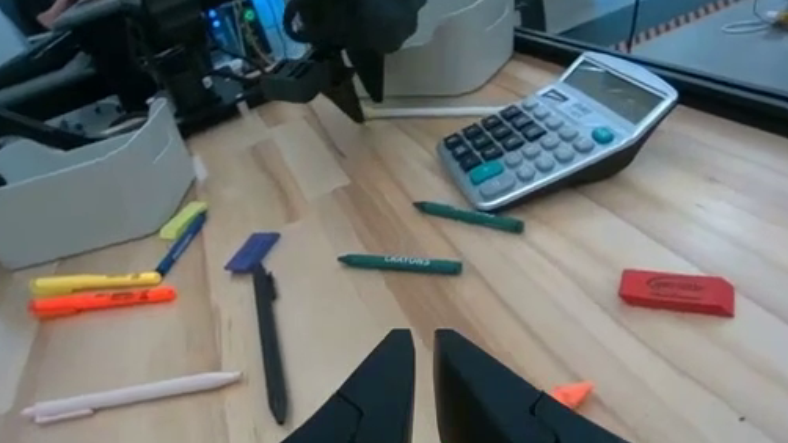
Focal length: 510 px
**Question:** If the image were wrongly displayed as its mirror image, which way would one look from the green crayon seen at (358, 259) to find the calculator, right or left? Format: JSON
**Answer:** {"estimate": "left"}

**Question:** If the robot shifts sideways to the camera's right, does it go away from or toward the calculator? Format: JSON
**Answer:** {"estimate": "toward"}

